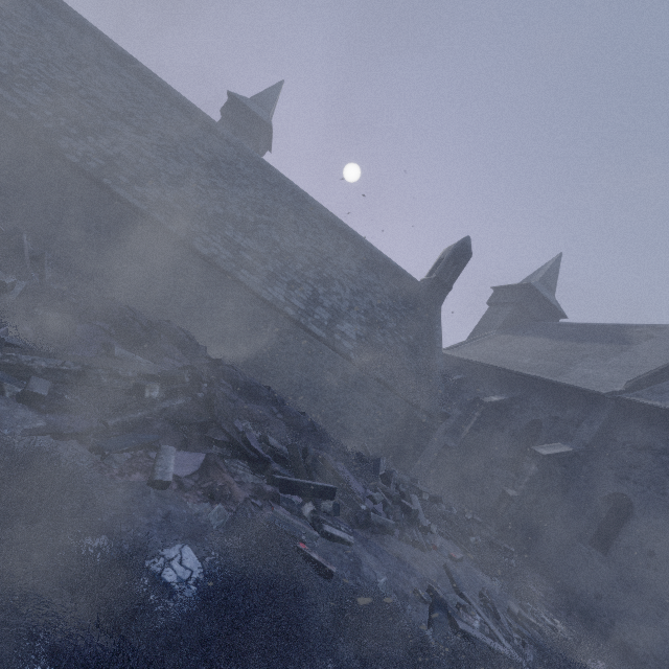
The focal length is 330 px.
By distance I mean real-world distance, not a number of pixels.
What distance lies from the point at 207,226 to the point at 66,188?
14.3 feet

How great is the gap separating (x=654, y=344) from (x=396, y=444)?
12874 millimetres

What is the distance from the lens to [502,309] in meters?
26.8

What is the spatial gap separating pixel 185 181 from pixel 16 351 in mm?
11158

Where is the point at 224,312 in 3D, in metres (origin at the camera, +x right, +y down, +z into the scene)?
(-3.97, -0.81, 12.05)

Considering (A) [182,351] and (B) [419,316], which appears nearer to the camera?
(A) [182,351]

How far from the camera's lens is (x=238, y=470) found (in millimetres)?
5348

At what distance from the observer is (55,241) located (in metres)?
11.0

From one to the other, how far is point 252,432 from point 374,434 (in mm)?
7876

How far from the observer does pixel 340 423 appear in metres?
13.1

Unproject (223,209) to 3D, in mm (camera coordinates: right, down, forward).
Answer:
(-4542, -5097, 13648)

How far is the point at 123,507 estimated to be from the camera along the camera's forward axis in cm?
343

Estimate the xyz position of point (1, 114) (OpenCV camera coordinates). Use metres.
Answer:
(-10.27, -6.79, 10.32)

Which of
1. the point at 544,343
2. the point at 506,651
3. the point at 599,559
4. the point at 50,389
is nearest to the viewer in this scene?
the point at 50,389

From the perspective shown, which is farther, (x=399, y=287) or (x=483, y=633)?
(x=399, y=287)

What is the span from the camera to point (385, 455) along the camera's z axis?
43.5 feet

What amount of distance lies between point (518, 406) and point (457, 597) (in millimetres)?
11899

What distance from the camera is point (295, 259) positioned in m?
14.4

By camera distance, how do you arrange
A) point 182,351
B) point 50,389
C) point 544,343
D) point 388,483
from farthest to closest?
1. point 544,343
2. point 388,483
3. point 182,351
4. point 50,389

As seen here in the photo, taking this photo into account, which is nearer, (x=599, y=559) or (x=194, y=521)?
(x=194, y=521)

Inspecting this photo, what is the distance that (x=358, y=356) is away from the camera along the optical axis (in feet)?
41.9

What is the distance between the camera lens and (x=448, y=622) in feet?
17.6

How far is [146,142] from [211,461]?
13952 mm
